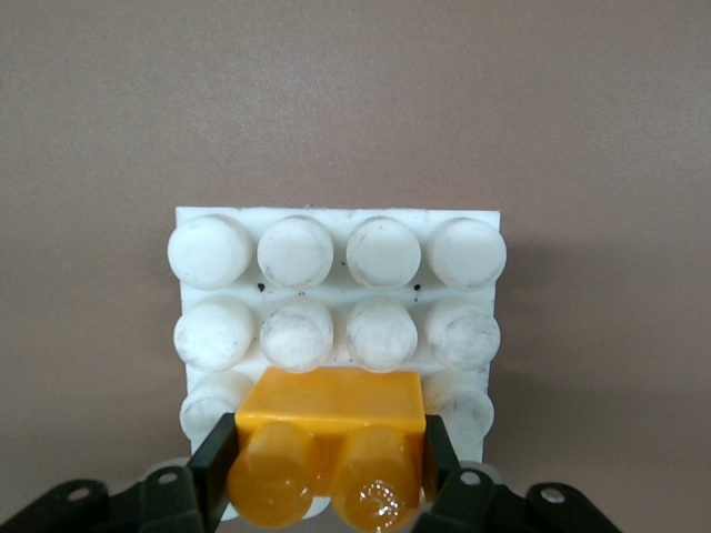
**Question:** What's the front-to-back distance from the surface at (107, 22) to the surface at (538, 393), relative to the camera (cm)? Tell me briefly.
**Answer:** The surface at (538, 393) is farther from the camera than the surface at (107, 22) by 3.7 centimeters.

